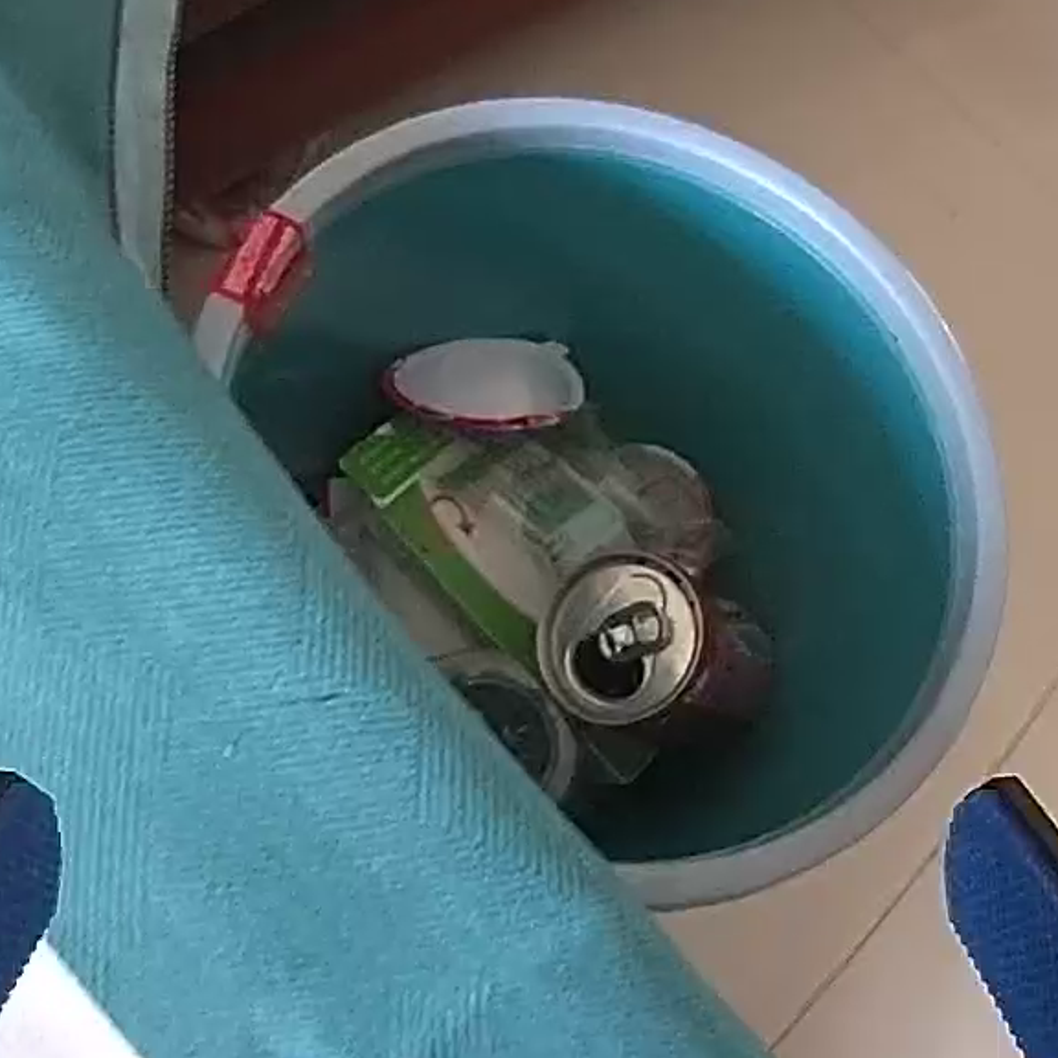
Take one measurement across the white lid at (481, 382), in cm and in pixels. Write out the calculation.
True size ~ 7.5 cm
Edges: (384, 379), (584, 387)
Size in pixels = sqrt((584 - 384)**2 + (387 - 379)**2) = 200 px
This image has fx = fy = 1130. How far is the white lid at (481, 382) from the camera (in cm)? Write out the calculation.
Depth = focal length * true size / size in pixels = 1130 * 7.5 / 200 = 42.4 cm
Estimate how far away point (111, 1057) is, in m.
0.166
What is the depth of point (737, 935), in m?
0.672
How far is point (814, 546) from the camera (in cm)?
40.3
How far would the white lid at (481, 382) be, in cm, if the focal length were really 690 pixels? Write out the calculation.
Depth = focal length * true size / size in pixels = 690 * 7.5 / 200 = 25.9 cm
